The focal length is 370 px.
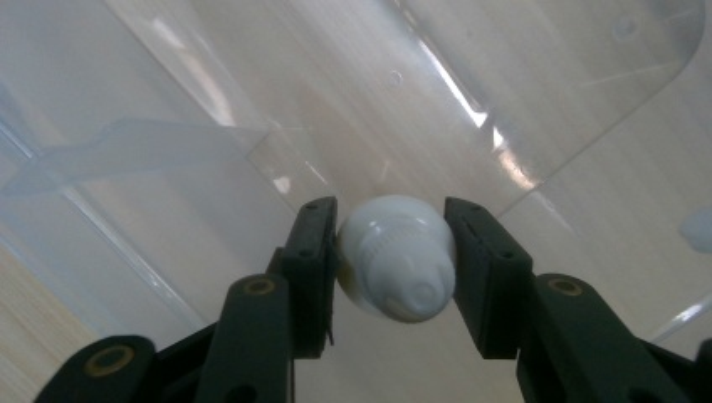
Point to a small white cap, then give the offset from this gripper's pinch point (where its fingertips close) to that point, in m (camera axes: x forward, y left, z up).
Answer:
(397, 256), offset (-0.037, 0.000, -0.005)

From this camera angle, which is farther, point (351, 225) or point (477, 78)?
point (477, 78)

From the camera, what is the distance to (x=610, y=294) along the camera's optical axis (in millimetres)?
163

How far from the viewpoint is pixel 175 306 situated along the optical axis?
0.578ft

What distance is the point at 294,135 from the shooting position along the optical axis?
6.20 inches

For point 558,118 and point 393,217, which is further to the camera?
point 558,118

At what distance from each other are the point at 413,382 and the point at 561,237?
96 millimetres

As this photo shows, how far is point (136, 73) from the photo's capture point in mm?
156

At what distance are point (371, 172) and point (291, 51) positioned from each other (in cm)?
6.1

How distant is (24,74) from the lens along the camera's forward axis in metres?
0.159

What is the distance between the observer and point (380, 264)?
0.077 meters

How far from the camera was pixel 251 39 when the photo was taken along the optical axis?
0.496 feet

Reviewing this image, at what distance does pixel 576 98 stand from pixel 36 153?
0.238m

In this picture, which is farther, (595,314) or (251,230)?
(251,230)

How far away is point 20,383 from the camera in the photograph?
0.189m

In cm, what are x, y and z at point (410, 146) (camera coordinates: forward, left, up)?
(15.6, -2.3, 2.3)

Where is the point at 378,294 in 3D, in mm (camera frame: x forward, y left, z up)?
(77, -5, -20)

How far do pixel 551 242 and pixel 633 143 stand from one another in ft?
0.171
